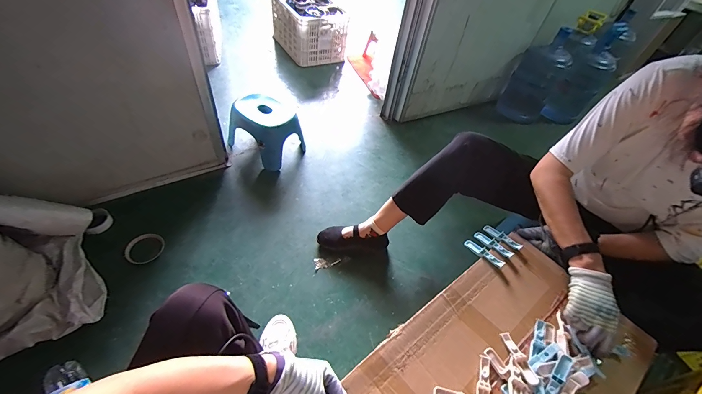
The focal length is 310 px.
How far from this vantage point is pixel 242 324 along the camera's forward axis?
532mm

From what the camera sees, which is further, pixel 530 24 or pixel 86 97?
pixel 530 24

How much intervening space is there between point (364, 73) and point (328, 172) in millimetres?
803

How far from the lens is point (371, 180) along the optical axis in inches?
49.60

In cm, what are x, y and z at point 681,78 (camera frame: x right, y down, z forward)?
(64.8, -23.4, 60.5)

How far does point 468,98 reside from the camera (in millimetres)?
1662

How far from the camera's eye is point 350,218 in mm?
1148

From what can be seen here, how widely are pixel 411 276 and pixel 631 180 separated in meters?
0.625

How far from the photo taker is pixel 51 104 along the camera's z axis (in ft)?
2.510

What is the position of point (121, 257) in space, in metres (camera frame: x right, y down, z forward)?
(-0.724, 0.190, 0.973)

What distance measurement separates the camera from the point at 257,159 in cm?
121.5

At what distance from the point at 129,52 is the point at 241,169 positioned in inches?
20.41

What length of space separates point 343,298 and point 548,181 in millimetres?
646

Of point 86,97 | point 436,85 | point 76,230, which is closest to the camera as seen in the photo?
point 86,97

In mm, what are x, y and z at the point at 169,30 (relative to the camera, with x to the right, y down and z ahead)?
(-419, -385, 712)

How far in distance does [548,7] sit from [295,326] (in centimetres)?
179.2

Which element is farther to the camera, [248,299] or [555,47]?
[555,47]

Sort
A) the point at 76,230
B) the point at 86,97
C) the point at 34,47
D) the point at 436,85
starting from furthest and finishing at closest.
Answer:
the point at 436,85 > the point at 76,230 > the point at 86,97 > the point at 34,47

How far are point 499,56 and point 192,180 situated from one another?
1.525 metres

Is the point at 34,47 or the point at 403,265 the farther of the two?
the point at 403,265

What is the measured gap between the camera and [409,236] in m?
1.124

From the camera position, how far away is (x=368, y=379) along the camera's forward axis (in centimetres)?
53.9

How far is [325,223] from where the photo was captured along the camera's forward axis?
1129 mm
